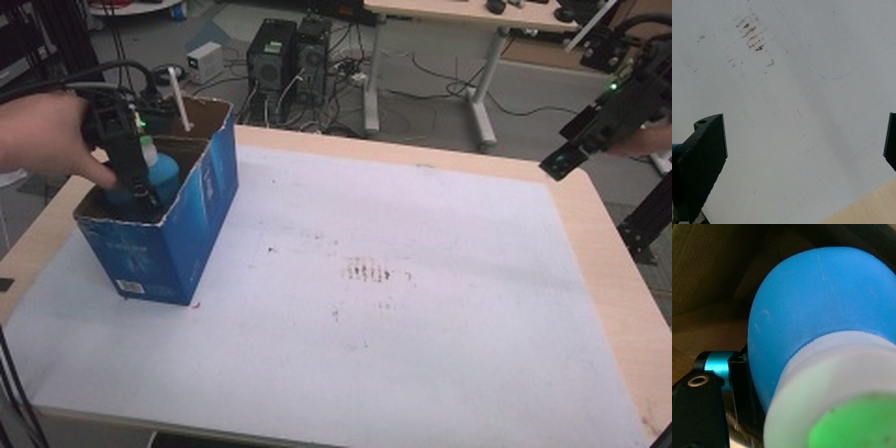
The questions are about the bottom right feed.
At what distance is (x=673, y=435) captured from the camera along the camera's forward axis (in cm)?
5.6

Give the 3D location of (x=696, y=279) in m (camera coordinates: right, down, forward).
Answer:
(-0.056, -0.037, 0.146)

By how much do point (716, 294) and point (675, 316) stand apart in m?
0.050

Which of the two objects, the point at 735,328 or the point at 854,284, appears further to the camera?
the point at 735,328

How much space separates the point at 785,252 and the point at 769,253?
1.6cm

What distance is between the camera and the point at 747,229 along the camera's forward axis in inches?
6.72

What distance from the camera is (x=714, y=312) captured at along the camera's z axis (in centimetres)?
18.2

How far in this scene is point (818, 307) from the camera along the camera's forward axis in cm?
7.0

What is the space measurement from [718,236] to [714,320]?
6.2 centimetres

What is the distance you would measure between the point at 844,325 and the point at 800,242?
0.557 feet

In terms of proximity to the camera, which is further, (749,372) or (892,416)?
(749,372)

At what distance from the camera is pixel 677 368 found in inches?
4.06

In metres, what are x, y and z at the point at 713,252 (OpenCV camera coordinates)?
(-0.045, -0.055, 0.146)

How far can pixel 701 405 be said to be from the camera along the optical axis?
0.212 ft

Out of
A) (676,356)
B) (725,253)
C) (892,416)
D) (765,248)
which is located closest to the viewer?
(892,416)

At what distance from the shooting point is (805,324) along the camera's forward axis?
0.070 m

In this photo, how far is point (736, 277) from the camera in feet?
0.686

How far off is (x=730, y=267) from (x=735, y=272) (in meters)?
0.016

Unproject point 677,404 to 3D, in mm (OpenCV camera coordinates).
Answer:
(-30, 20, 65)

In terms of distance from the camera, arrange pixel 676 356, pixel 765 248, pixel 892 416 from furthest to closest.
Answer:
pixel 765 248, pixel 676 356, pixel 892 416

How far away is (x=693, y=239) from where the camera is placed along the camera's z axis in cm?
11.9

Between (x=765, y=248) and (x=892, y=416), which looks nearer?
(x=892, y=416)

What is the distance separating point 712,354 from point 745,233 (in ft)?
0.395
